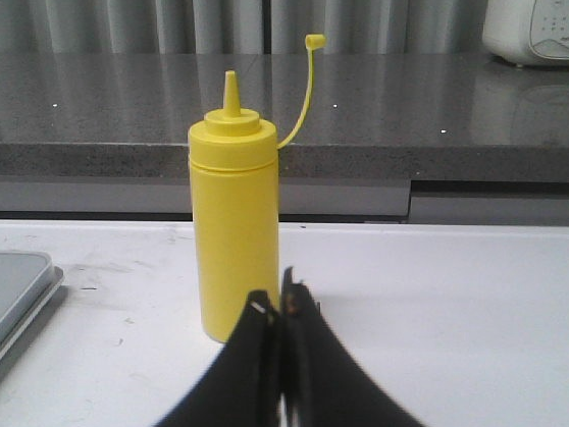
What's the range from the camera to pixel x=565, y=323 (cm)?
about 41.0 cm
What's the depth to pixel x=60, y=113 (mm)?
about 636 mm
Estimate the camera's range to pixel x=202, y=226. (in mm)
about 342 mm
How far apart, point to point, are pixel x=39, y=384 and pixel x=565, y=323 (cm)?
about 39.6 cm
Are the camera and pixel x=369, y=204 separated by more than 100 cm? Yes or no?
no
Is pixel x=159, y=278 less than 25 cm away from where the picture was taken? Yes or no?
no
